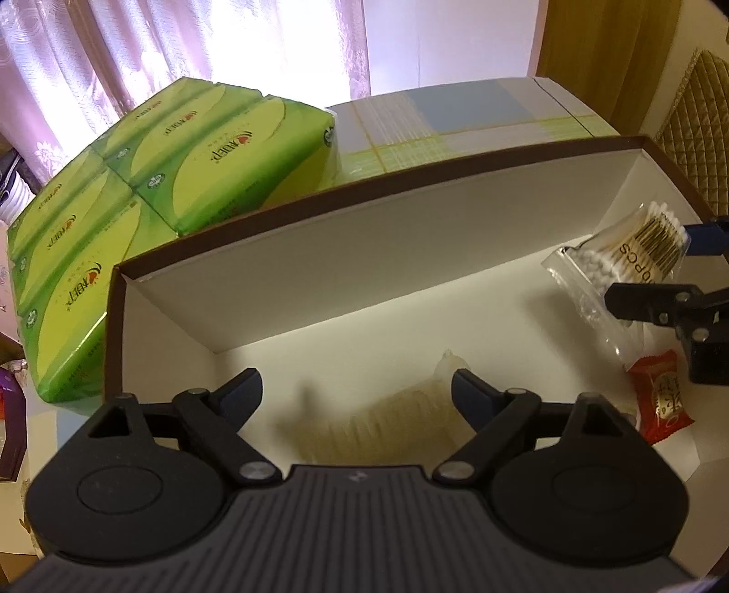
distance camera the surface at 103,237
Answer in a sentence.
=> The estimated depth of the surface at 103,237 from the camera is 17.2 cm.
Of the surface at 234,512 and the surface at 379,353, which sits deeper in the scene? Answer in a sentence.
=> Between the surface at 379,353 and the surface at 234,512, the one that lies farther from the camera is the surface at 379,353.
What distance is there between the surface at 379,353 and the surface at 125,111? Answer in a sentence.
=> As the crow flies, the surface at 379,353 to the surface at 125,111 is 120.3 cm.
what depth is the surface at 301,106 at
Answer in a sentence.
=> The surface at 301,106 lies at roughly 21.9 cm from the camera.
Give me the range from the camera to the surface at 203,347. Answer in a sentence.
=> From the viewpoint of this photo, the surface at 203,347 is 21.3 cm away.
Of the surface at 369,214 and the surface at 125,111, is the latter farther from the camera? (Y/N)
=> Y
Report the point-to-point distance between the surface at 234,512 and the surface at 203,347. Answer in a sentence.
=> The Euclidean distance from the surface at 234,512 to the surface at 203,347 measures 18.4 cm.
